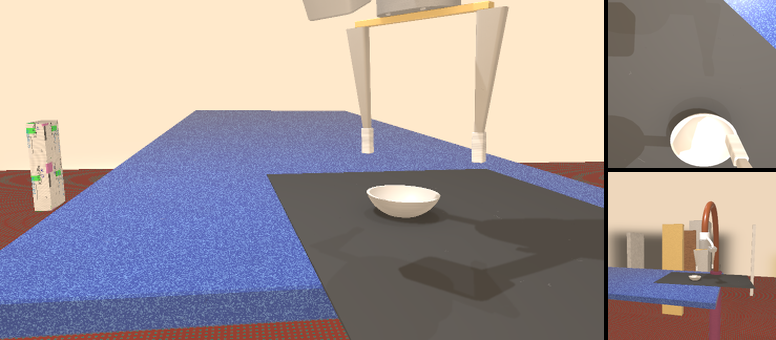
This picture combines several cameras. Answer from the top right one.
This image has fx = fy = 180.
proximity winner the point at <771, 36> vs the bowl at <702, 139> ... the point at <771, 36>
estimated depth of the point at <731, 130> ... 8.5 inches
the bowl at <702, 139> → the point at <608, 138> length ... 5.1 inches
